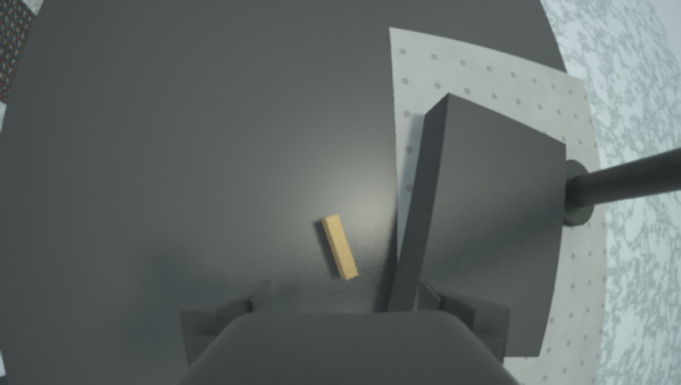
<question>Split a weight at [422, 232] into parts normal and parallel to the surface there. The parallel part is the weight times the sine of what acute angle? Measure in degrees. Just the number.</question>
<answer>90</answer>
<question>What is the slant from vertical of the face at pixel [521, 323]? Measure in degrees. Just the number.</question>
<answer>90</answer>
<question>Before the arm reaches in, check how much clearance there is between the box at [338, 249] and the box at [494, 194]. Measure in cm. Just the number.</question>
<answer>4.3</answer>
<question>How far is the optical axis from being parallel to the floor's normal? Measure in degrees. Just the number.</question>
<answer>13</answer>
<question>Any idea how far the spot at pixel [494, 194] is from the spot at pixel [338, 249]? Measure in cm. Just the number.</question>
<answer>15.3</answer>
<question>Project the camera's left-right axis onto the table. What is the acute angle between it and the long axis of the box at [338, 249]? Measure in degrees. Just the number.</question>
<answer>71</answer>
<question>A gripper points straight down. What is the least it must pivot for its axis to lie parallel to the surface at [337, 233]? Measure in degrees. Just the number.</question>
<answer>90</answer>
